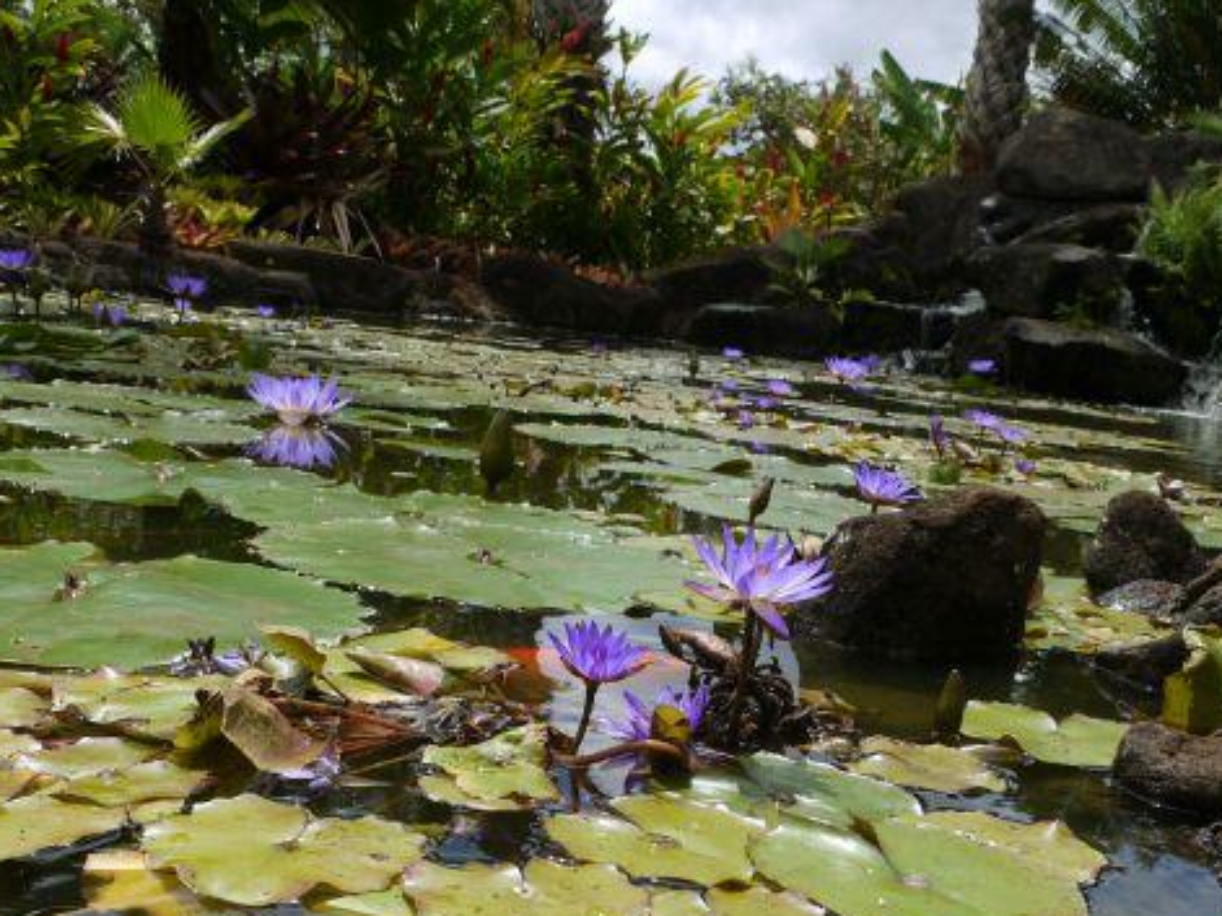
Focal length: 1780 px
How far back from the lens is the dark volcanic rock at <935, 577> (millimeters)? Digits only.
2172
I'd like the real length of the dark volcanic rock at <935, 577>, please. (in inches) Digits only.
12.2
